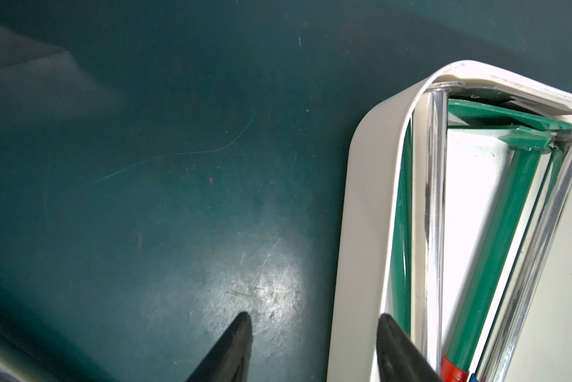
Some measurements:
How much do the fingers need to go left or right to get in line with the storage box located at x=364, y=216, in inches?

Probably 1.3 in to the right.

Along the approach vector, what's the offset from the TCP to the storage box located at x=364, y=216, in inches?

Roughly 2.8 in ahead of the tips.

